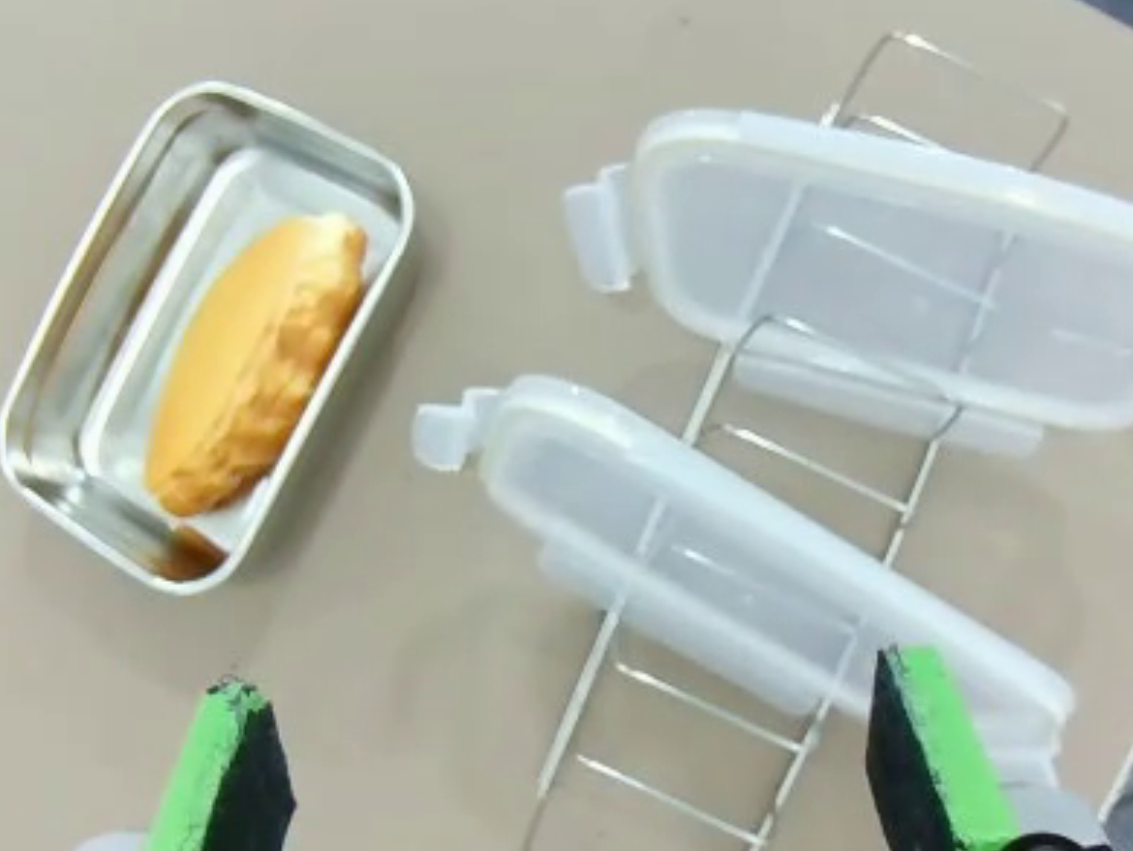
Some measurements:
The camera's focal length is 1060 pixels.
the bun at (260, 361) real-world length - 141 mm.
